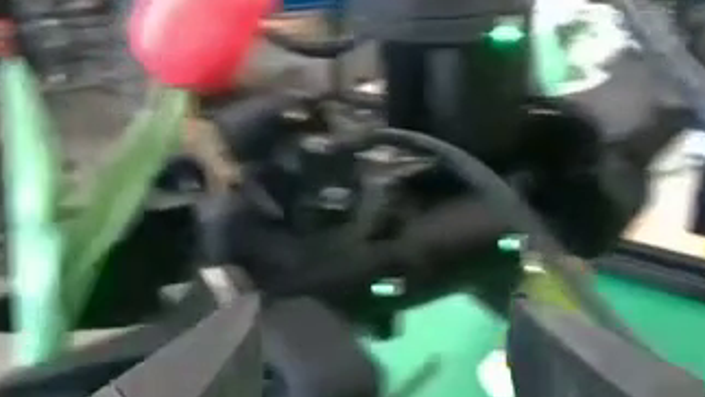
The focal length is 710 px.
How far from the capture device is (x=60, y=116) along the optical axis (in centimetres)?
432.6

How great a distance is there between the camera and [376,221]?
0.250 meters

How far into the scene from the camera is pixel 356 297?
0.251 meters

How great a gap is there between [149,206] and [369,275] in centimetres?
8.7

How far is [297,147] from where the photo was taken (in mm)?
223

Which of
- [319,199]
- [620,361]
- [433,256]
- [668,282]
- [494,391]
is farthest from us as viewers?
[668,282]

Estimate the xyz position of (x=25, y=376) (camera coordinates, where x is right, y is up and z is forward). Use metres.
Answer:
(-0.098, -0.053, 0.206)

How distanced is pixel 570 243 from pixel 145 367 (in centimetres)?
26.4

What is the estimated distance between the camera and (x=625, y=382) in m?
0.076

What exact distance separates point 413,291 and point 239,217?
7.1 centimetres

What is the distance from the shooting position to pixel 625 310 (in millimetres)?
722

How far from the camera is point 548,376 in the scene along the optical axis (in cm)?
9.1

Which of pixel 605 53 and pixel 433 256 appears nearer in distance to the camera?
pixel 433 256

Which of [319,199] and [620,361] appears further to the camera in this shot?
[319,199]

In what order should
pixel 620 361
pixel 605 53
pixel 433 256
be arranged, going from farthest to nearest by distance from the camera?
pixel 605 53 > pixel 433 256 > pixel 620 361

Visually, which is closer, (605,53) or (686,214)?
(605,53)

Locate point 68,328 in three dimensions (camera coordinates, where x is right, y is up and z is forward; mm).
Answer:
(-100, -46, 245)

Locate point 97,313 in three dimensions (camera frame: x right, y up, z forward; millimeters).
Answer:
(-96, -43, 260)

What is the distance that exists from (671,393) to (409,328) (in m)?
0.621

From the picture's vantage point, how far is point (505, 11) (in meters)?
0.254

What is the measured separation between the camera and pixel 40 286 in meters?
0.231

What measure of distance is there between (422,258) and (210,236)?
3.05 inches

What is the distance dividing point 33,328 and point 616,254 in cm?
71.4
